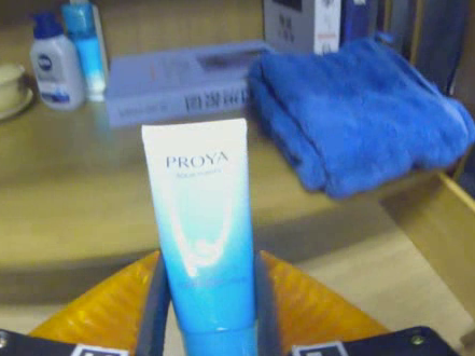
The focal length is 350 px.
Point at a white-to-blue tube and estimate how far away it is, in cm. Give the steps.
Pixel: (193, 151)
Opposite edges: (161, 250), (252, 243)
Size in pixels = sqrt((252 - 161)**2 + (250 - 243)**2) = 91 px
True size ~ 3.4 cm
Distance = focal length * true size / size in pixels = 350 * 3.4 / 91 = 13.1 cm
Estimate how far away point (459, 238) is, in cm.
25.7
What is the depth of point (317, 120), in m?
0.256
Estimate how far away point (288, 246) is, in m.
0.344
